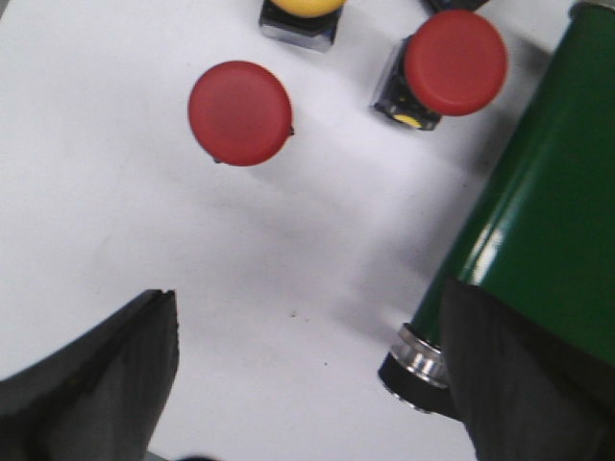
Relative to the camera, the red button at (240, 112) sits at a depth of seventeen centimetres.
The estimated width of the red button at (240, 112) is four centimetres.
